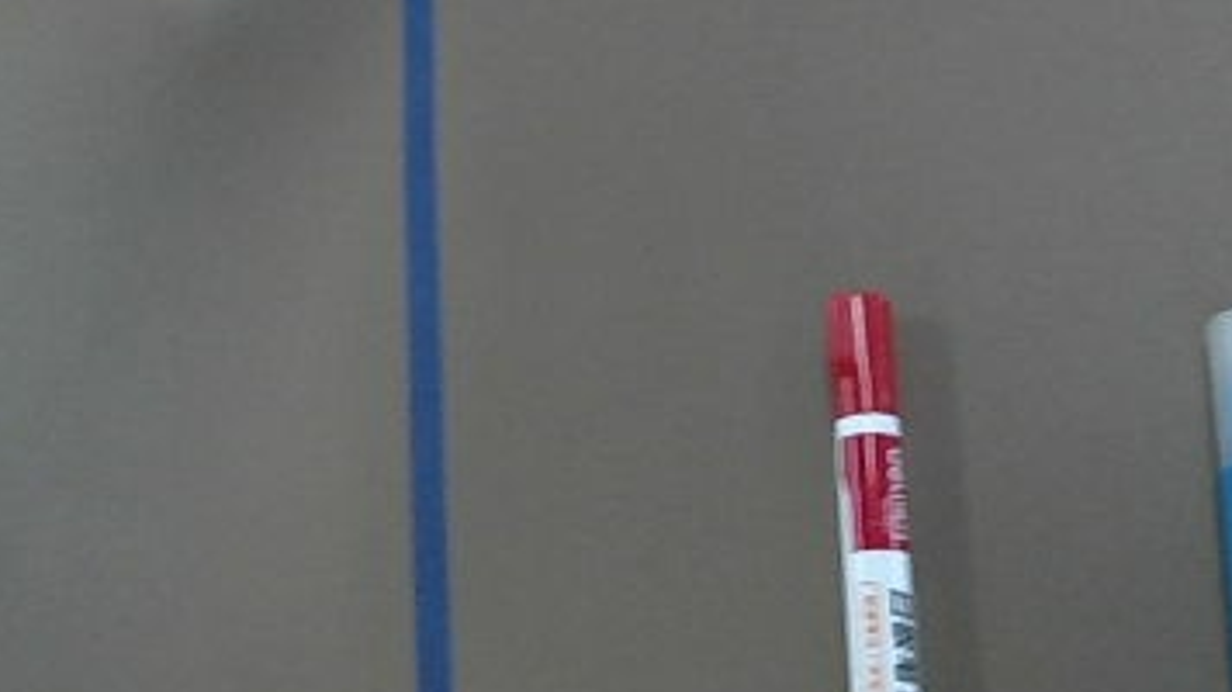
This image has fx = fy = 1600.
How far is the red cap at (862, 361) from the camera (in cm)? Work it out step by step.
Physical size ~ 3.0 cm
Edge pixels: (857, 291), (866, 409)
Size in pixels = sqrt((866 - 857)**2 + (409 - 291)**2) = 118 px
Depth = focal length * physical size / size in pixels = 1600 * 3.0 / 118 = 40.7 cm
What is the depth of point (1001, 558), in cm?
36.2
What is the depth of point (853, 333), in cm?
37.9
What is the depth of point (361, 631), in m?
0.411
